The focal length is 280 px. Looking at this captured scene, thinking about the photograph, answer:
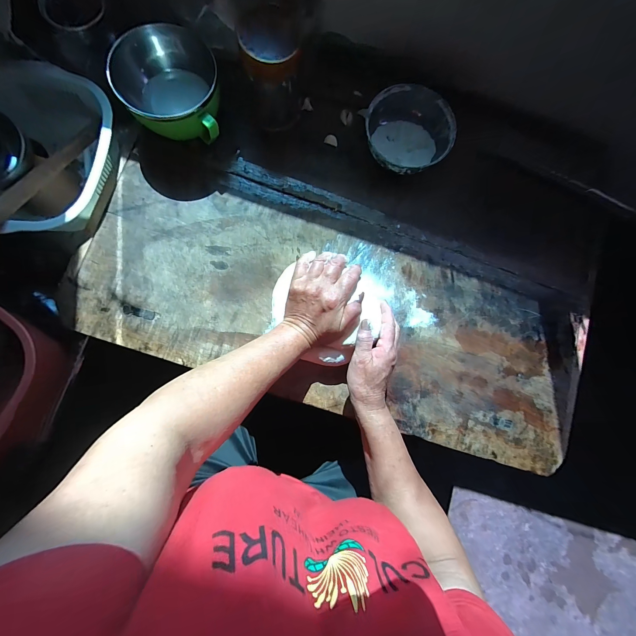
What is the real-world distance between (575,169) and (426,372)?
49.3 centimetres

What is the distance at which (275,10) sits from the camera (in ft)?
1.241

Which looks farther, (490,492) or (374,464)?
(490,492)

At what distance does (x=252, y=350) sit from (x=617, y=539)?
5.008 feet

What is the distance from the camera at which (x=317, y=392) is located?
426mm

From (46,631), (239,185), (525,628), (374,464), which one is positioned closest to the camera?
(46,631)

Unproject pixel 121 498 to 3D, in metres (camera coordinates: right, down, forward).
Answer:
(-0.110, 0.101, 0.157)

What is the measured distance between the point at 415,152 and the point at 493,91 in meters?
0.215

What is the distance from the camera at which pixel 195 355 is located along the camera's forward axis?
16.57 inches

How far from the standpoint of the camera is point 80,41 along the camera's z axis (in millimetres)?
421

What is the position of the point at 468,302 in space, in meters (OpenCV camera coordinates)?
(0.251, -0.027, 0.467)

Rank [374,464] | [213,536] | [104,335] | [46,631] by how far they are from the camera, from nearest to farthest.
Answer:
[46,631]
[213,536]
[374,464]
[104,335]

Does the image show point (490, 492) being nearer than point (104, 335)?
No

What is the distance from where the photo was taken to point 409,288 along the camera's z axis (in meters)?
0.462

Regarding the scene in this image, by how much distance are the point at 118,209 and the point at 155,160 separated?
99mm

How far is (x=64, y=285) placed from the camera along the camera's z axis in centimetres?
41.7

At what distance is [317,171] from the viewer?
1.571 feet

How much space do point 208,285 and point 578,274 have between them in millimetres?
641

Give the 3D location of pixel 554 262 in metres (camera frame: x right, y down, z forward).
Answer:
(0.441, -0.104, 0.522)

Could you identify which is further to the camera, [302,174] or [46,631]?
[302,174]

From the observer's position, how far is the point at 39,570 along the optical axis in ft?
0.378

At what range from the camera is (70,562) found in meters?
0.122

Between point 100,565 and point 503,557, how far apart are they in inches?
52.06
